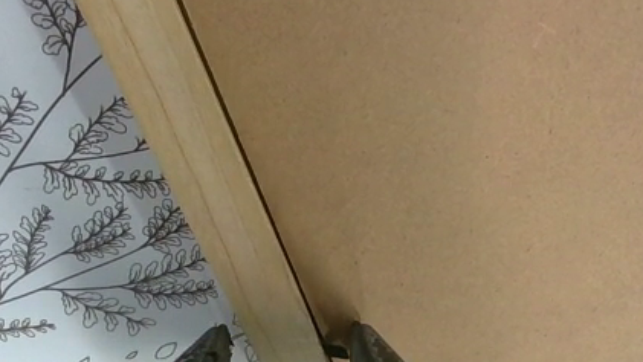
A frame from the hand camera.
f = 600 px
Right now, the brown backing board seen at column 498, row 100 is 7.4 cm from the gripper tips.
